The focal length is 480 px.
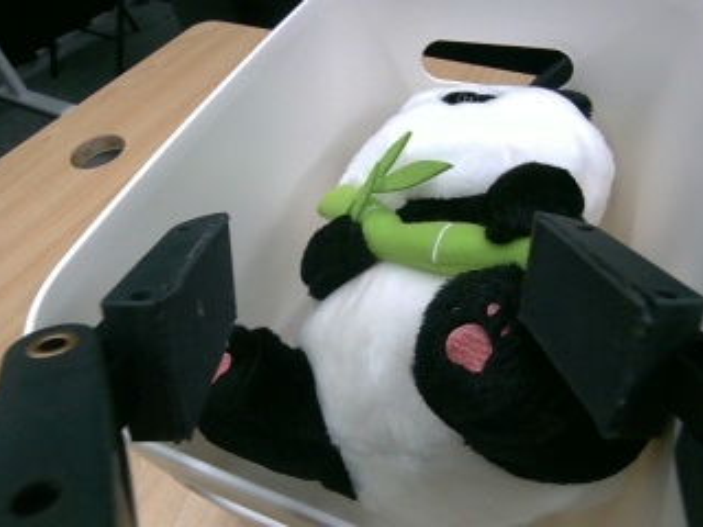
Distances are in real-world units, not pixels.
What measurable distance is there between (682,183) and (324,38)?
176 millimetres

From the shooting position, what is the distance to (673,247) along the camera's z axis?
0.174 metres

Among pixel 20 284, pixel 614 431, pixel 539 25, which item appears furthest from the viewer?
pixel 20 284

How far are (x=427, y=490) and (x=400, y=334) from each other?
53mm

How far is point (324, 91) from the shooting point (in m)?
0.253

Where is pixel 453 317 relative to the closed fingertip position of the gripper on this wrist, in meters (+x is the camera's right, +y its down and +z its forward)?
(0.021, 0.018, 0.013)

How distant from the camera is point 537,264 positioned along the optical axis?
0.094 m

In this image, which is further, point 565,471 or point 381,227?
point 381,227

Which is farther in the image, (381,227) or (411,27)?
(411,27)

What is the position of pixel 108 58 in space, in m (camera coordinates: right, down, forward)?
(-1.017, -0.861, 1.985)

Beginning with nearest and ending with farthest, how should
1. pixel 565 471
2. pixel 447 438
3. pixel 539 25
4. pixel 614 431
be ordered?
pixel 614 431
pixel 565 471
pixel 447 438
pixel 539 25

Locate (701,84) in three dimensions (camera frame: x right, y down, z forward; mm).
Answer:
(136, -69, 183)

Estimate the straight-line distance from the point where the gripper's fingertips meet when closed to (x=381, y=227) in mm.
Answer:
77

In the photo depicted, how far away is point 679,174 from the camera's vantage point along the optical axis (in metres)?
0.184

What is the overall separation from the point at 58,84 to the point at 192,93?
1799 mm

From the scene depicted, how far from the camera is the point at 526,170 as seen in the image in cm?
16.0

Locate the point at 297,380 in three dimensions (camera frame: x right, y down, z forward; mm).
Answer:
(-21, 45, 182)

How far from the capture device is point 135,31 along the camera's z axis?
82.14 inches

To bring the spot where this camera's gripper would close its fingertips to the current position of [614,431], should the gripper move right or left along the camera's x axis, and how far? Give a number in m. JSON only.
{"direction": "right", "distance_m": 0.037}

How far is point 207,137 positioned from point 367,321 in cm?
9.5

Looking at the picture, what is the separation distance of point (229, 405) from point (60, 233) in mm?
276

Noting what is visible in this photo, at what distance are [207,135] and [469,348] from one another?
131 millimetres

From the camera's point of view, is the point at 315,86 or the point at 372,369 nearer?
the point at 372,369

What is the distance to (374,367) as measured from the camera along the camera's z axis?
159 millimetres

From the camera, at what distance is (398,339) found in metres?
0.158

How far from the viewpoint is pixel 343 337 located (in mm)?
171

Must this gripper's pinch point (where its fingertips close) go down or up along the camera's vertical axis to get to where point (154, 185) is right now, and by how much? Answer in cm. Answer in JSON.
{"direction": "up", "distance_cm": 2.2}
